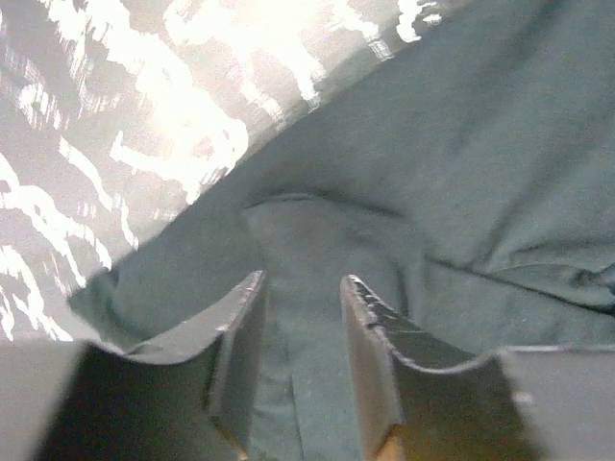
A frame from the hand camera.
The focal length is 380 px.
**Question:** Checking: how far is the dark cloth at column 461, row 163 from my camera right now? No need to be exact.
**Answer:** 21 centimetres

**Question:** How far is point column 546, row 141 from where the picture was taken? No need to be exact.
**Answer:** 20 centimetres

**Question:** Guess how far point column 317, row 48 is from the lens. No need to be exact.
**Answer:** 21 centimetres

